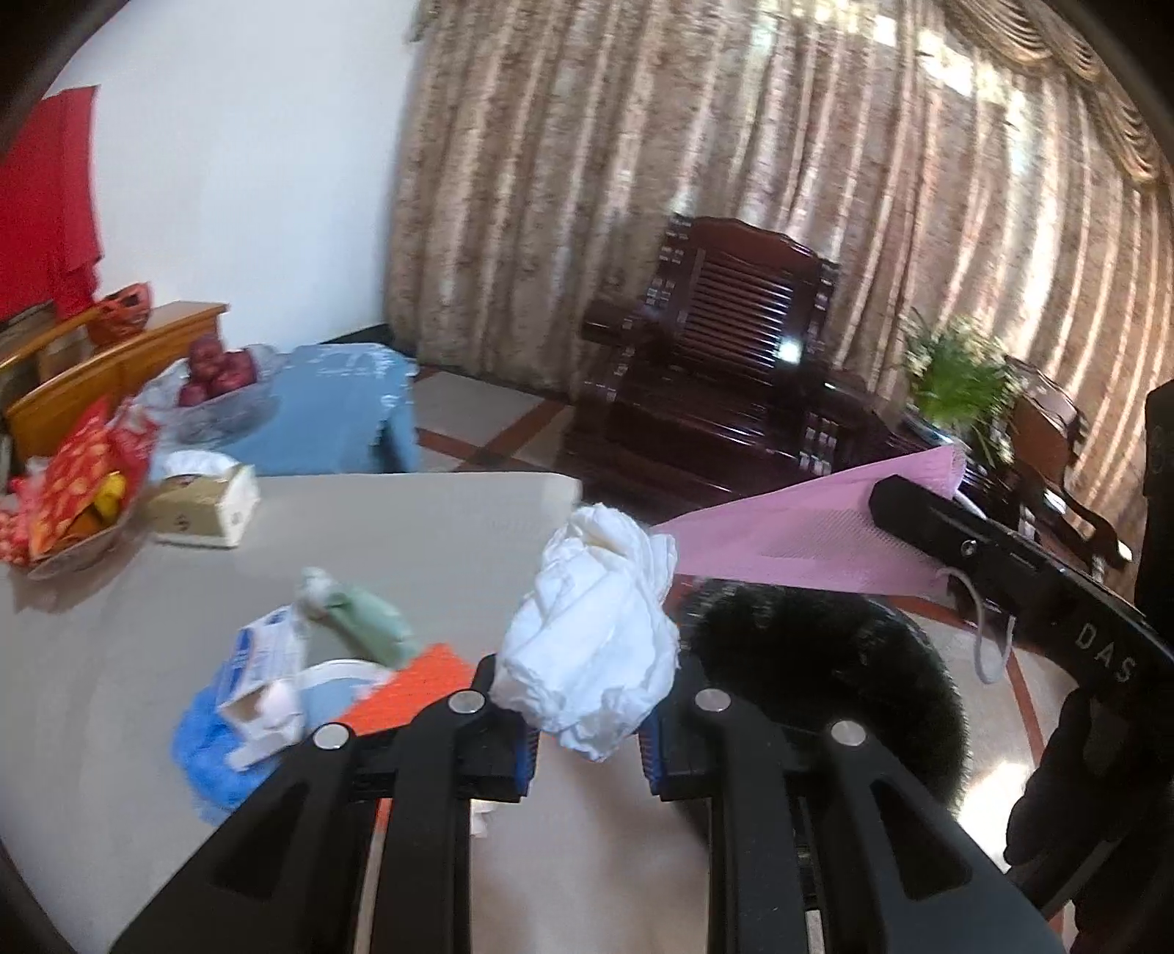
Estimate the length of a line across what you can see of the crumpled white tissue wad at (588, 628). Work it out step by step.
True span: about 3.5 cm
Edge pixels: (524, 598), (676, 669)
Apparent span = sqrt((676 - 524)^2 + (669 - 598)^2) = 168 px
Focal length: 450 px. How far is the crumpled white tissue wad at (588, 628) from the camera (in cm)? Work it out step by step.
Distance = focal length * true span / apparent span = 450 * 3.5 / 168 = 9.4 cm
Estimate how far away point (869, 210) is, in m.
1.30
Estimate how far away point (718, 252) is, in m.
1.51
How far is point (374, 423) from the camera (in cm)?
80.3
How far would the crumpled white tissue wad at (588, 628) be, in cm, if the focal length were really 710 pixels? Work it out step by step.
Distance = focal length * true span / apparent span = 710 * 3.5 / 168 = 14.8 cm
